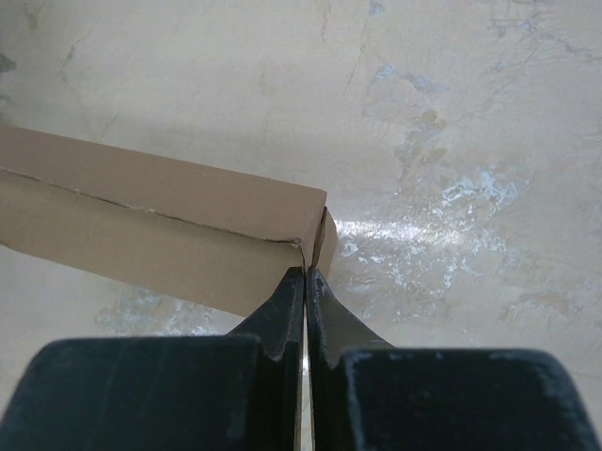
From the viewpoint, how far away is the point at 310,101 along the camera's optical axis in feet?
1.209

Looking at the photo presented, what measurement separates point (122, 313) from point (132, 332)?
2.1 cm

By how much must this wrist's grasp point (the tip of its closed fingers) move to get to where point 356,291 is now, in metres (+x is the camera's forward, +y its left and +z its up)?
(0.199, -0.047, -0.039)

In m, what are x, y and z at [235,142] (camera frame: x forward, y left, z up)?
(0.374, 0.074, 0.090)

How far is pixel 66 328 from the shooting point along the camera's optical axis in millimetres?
377

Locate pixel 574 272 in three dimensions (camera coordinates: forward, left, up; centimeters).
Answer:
(32.9, -23.9, -3.7)

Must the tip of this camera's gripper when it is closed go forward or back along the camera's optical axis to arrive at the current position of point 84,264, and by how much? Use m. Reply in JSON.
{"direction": "forward", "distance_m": 0.048}

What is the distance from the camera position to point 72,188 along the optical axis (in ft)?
0.627

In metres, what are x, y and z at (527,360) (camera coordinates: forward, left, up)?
(0.033, -0.019, -0.012)

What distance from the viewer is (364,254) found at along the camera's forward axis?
1.149 ft

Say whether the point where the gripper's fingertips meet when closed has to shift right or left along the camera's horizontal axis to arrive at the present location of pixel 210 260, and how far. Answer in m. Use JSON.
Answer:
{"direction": "left", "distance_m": 0.047}

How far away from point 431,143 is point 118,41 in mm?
350

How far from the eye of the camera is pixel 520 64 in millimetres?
349

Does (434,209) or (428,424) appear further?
(434,209)

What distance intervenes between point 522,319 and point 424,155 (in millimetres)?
174

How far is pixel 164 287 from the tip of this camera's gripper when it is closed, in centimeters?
8.5

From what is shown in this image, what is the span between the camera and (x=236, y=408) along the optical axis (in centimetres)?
3.3

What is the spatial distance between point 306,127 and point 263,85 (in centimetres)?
6.4

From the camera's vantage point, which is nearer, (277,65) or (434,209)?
(434,209)

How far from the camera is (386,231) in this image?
35.0cm

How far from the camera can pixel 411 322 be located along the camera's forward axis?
34.0 centimetres

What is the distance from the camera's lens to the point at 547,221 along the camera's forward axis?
1.098ft

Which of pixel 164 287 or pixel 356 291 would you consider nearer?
pixel 164 287

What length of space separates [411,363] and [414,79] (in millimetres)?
376

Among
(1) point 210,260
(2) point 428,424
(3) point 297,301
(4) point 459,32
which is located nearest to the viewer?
(2) point 428,424

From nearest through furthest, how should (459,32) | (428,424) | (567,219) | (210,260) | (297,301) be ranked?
(428,424) → (297,301) → (210,260) → (567,219) → (459,32)

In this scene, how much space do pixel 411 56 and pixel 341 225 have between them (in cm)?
18.0
